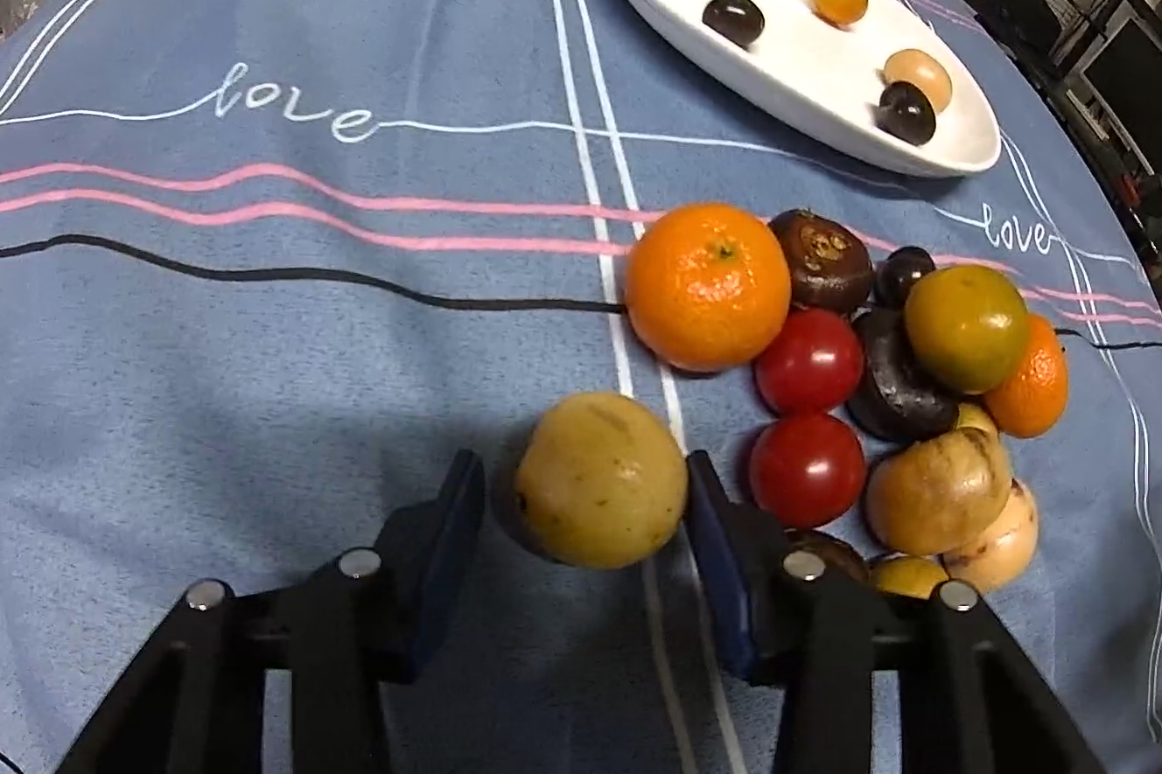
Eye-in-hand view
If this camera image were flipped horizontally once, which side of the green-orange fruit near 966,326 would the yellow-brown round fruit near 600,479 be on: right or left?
right
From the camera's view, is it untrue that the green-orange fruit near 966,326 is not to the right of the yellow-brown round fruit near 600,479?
yes
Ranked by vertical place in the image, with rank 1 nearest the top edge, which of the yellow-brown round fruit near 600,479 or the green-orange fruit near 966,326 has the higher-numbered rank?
the yellow-brown round fruit
